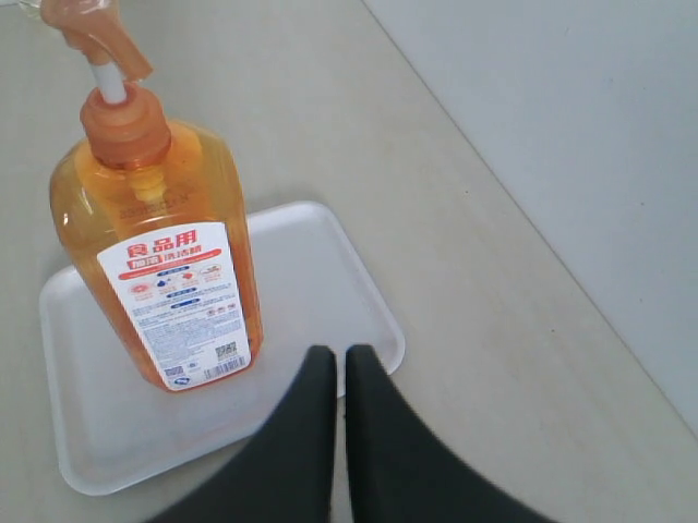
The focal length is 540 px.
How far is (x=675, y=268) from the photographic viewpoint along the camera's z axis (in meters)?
0.40

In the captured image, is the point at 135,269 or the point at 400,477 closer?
the point at 400,477

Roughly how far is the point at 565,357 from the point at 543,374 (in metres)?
0.03

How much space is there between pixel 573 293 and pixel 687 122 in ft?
0.61

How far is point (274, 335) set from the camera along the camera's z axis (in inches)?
17.57

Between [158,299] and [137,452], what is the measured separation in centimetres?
14.8

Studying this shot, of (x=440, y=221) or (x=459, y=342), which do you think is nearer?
(x=459, y=342)

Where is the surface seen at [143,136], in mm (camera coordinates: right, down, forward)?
(-93, -46, 247)

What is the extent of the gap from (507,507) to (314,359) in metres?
0.05

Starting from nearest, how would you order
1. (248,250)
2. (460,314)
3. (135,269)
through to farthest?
(135,269) → (248,250) → (460,314)

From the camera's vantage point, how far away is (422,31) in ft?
2.20

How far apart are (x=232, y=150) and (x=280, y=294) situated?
19.8 centimetres

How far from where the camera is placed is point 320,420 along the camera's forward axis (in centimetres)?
8.4

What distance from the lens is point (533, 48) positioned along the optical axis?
1.603 ft

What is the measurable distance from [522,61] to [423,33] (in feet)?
0.65

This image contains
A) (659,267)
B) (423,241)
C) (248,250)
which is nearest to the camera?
(248,250)

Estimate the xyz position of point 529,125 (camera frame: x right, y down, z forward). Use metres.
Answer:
(0.174, -0.107, 0.519)

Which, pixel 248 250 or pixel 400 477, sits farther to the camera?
pixel 248 250

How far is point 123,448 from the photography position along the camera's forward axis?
1.250ft

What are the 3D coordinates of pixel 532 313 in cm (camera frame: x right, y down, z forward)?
(16.5, 6.8, 48.1)

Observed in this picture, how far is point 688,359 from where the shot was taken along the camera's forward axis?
409mm

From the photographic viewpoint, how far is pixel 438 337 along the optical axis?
458 mm

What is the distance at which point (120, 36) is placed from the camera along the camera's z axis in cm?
19.6
